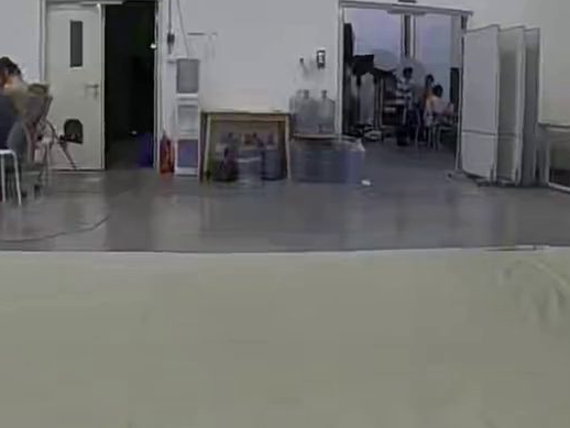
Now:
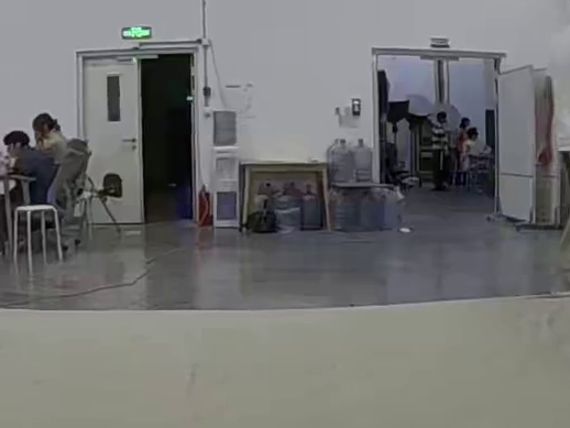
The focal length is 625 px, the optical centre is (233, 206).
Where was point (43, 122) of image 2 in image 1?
[4, 66]
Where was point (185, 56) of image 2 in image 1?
[149, 3]
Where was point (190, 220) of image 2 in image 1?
[151, 167]
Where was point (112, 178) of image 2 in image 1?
[73, 124]
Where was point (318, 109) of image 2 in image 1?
[281, 58]
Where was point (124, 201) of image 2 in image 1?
[85, 148]
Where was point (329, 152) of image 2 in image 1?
[292, 103]
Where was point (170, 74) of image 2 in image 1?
[133, 20]
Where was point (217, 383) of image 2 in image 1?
[170, 324]
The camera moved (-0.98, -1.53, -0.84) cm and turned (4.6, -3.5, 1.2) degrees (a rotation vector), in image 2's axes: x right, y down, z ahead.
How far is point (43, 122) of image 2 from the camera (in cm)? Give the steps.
In image 1: (4, 66)
Lens distortion: too large to triangulate
Depth: about 589.5 cm
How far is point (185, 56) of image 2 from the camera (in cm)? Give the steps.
In image 1: (149, 3)
Lens distortion: too large to triangulate
Depth: about 739.5 cm
